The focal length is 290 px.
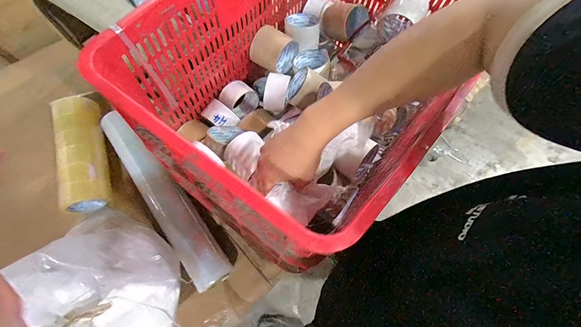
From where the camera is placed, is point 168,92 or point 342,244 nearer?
point 342,244

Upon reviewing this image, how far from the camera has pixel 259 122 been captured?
653 millimetres

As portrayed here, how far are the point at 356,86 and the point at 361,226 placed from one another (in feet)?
0.614

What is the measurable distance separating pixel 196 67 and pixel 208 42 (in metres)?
0.054

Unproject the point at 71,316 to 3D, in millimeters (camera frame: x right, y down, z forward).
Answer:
(-304, 212, 404)

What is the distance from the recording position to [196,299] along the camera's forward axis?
0.670 m

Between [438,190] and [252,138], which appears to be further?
[438,190]

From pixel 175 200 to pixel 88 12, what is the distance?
0.404 meters

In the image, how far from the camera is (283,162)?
41.5 centimetres

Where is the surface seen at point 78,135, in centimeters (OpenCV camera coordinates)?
(-55.9, -7.3, 76.9)

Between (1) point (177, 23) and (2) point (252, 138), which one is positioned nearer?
(1) point (177, 23)

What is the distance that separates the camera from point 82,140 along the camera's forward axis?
77.0cm

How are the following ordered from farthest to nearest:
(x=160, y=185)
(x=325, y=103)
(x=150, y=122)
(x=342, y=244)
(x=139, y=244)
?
(x=160, y=185)
(x=139, y=244)
(x=325, y=103)
(x=150, y=122)
(x=342, y=244)

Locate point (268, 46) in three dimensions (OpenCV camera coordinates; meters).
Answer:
(-0.048, -0.262, 0.651)

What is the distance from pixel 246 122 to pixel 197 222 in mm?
262

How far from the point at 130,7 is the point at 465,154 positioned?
170.2cm

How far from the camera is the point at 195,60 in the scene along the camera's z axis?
544 mm

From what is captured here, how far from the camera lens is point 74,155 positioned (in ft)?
2.443

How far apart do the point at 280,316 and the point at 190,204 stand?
868mm

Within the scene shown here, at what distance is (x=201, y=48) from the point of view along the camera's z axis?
1.757 feet

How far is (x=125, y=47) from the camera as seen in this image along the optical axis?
41.1 cm

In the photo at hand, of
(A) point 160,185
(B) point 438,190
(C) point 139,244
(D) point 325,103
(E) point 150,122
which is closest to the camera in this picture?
(E) point 150,122

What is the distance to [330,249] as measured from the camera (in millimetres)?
302
